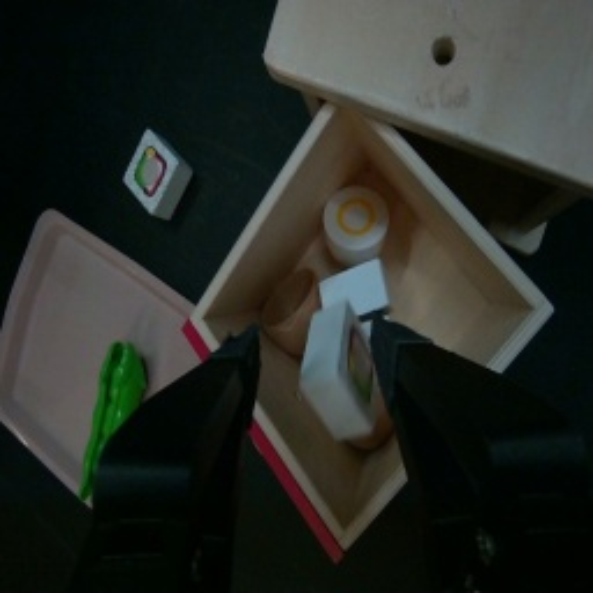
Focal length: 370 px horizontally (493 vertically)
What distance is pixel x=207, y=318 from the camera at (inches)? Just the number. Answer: 7.2
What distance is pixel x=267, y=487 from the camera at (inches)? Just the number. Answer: 10.1
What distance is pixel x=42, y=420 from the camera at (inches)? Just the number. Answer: 12.2
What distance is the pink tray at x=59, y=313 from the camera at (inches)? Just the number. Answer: 12.4
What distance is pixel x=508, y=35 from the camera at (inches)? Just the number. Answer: 5.1
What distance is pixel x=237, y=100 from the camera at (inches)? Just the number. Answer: 11.0
